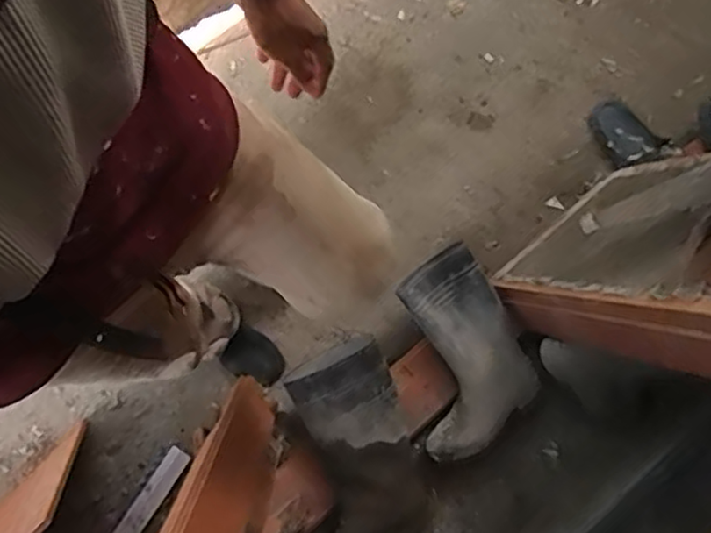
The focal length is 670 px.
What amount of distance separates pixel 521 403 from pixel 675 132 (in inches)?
28.64

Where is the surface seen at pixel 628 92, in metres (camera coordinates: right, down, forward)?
(0.656, -0.418, 1.615)

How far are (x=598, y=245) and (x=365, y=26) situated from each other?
752mm

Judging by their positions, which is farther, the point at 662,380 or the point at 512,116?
the point at 512,116

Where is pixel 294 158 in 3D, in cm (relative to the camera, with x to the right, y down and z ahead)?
(-6.0, -10.7, 66.6)

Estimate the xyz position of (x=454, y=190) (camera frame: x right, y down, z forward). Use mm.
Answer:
(228, -176, 1557)

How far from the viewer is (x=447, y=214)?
153.7cm

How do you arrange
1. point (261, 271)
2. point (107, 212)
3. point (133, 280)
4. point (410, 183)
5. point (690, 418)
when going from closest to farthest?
point (107, 212) → point (133, 280) → point (261, 271) → point (690, 418) → point (410, 183)

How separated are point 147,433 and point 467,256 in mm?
762

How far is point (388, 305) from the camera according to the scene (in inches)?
57.14

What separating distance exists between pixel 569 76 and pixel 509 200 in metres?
0.37

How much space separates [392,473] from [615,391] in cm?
50.1

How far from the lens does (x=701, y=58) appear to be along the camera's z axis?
1657 millimetres

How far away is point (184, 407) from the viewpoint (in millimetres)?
1427

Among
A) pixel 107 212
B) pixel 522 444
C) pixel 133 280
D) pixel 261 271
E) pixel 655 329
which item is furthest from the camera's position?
pixel 522 444

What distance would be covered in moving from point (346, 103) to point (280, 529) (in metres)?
0.94

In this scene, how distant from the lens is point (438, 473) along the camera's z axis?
1421 millimetres

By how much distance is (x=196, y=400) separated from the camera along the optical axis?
4.697 feet

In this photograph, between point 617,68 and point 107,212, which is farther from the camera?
point 617,68

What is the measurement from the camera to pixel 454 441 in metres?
1.35

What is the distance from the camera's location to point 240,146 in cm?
60.3

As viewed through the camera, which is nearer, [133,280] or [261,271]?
[133,280]

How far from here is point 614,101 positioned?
1.61 meters
